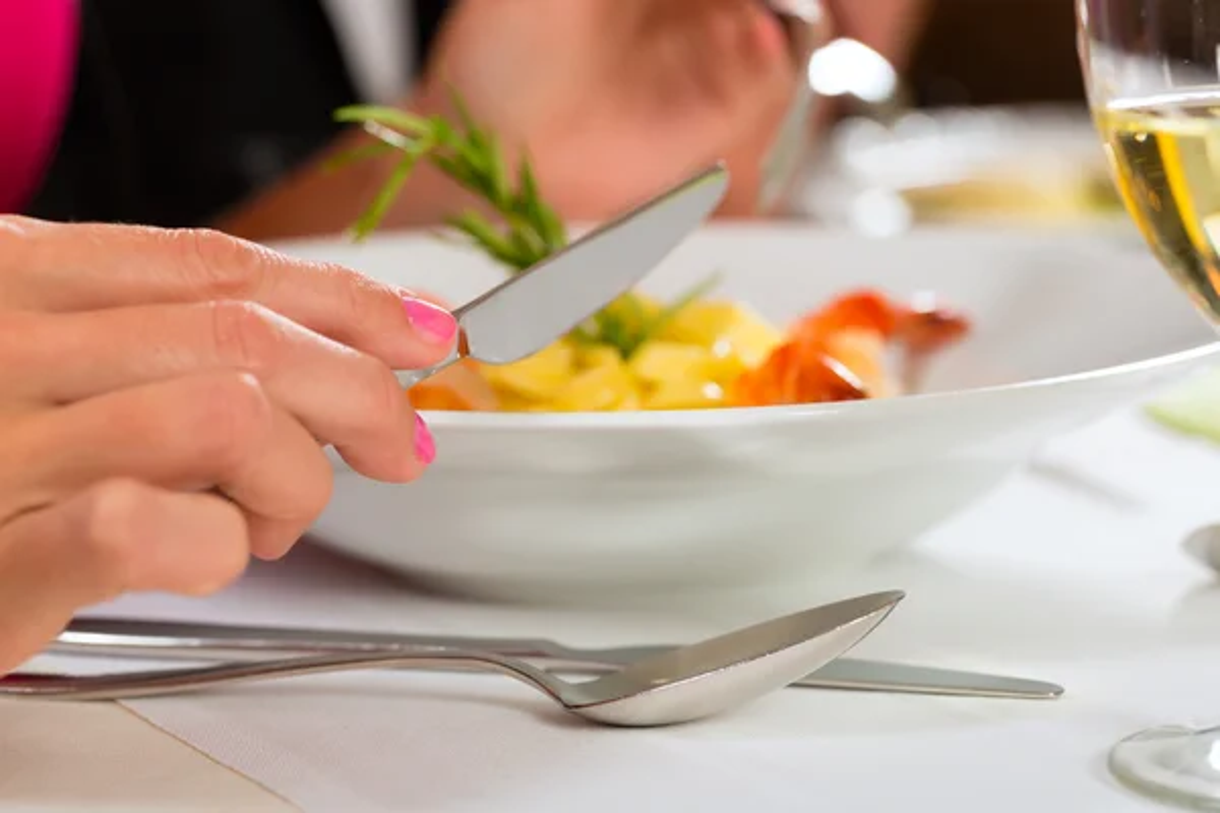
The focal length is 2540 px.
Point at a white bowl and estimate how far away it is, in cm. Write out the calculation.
Position in the image: (791, 454)
Opposite edges: (320, 535), (1198, 316)
Size in the image = sqrt((1198 - 320)^2 + (535 - 316)^2) = 905 px
True size: about 20.2 cm
Depth = focal length * true size / size in the image = 2540 * 20.2 / 905 = 56.7 cm
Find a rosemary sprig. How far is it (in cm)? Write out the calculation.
Position in the image: (503, 200)
Opposite edges: (348, 106), (657, 330)
Size in the image = sqrt((657 - 348)^2 + (330 - 106)^2) = 382 px
True size: about 10.3 cm
Depth = focal length * true size / size in the image = 2540 * 10.3 / 382 = 68.5 cm
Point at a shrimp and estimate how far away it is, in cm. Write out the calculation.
Position in the image: (846, 350)
Opposite edges: (730, 393), (956, 314)
Size in the image = sqrt((956 - 730)^2 + (393 - 314)^2) = 239 px
True size: about 6.1 cm
Depth = focal length * true size / size in the image = 2540 * 6.1 / 239 = 64.8 cm
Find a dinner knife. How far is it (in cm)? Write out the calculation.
Position in the image: (523, 649)
Opposite edges: (68, 633), (1060, 690)
Size in the image = sqrt((1060 - 68)^2 + (690 - 633)^2) = 994 px
True size: about 21.2 cm
Depth = focal length * true size / size in the image = 2540 * 21.2 / 994 = 54.2 cm
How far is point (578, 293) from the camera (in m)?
0.544
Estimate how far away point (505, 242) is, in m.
0.687
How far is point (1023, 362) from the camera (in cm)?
69.8
